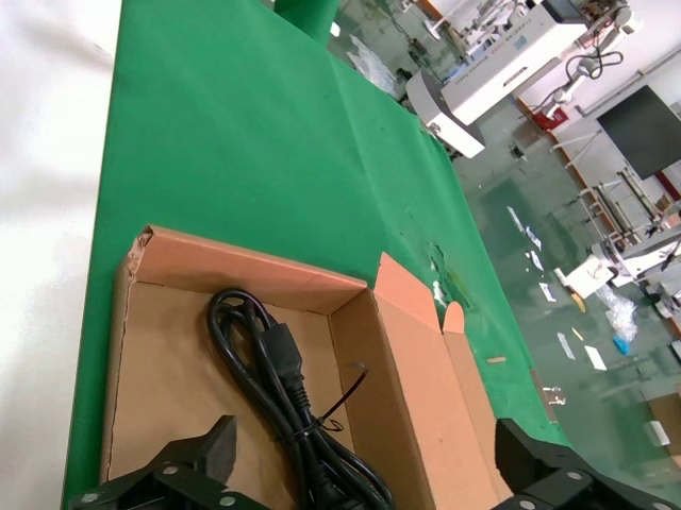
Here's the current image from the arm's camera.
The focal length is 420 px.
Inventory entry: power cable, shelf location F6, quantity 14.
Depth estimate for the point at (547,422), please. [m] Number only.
0.54
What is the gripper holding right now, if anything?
Nothing that can be seen.
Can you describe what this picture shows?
A tilted view of an open cardboard box with a coiled black cable in it on a green surface, with black gripper fingers at the bottom and a cluttered room with a green floor behind.
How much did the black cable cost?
Can't tell from the photo.
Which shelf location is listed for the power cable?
F6
